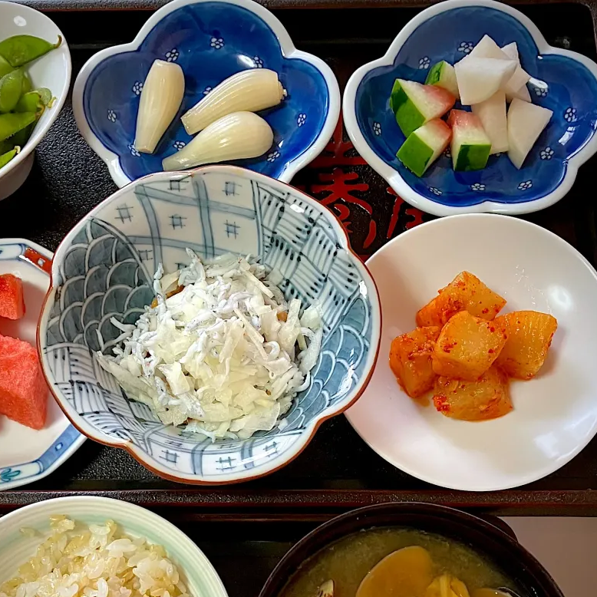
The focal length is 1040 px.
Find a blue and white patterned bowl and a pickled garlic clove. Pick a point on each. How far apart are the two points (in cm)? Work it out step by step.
Blue and white patterned bowl: at (125, 292), depth ≈ 39.6 cm
Pickled garlic clove: at (224, 142), depth ≈ 41.8 cm
Offset in the image plane ≈ 7.2 cm
Depth offset = 41.8 - 39.6 = 2.2 cm
Straight-line distance = sqrt(offset in the image plane^2 + depth offset^2) = sqrt(7.2^2 + 2.2^2) = 7.5 cm
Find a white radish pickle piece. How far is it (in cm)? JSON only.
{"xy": [524, 129], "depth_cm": 42.1}
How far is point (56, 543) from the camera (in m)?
0.374
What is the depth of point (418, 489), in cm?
38.9
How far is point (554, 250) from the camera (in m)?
0.402
